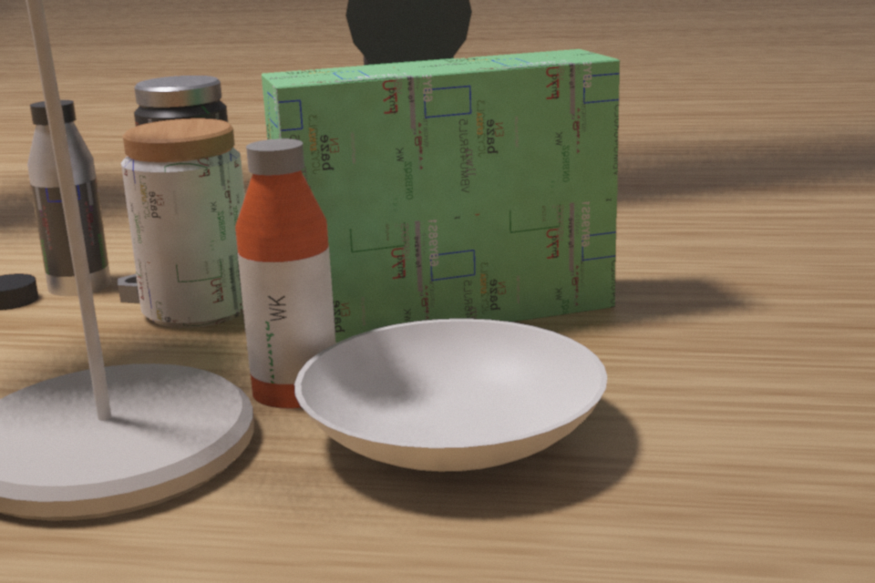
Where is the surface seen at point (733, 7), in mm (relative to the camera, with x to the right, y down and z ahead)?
(715, -686, 2640)

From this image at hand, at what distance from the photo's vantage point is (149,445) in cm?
53.2

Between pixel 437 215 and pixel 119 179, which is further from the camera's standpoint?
pixel 119 179

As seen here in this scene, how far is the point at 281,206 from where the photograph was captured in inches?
22.65

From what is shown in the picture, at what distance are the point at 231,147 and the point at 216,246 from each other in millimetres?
66

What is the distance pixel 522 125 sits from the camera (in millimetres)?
678

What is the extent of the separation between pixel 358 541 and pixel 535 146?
304 millimetres

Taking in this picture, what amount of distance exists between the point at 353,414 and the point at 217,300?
187 millimetres

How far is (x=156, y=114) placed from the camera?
76.5 centimetres

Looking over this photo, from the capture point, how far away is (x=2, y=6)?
349.8 centimetres

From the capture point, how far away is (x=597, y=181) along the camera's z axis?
70.5 cm

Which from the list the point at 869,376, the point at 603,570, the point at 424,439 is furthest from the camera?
the point at 869,376

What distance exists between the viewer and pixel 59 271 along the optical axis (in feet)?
2.607

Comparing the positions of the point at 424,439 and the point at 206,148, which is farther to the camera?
the point at 206,148

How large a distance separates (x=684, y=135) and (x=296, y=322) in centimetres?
78.6

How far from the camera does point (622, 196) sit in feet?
3.324

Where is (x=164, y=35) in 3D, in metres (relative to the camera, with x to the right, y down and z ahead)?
(-0.622, -0.582, 2.488)
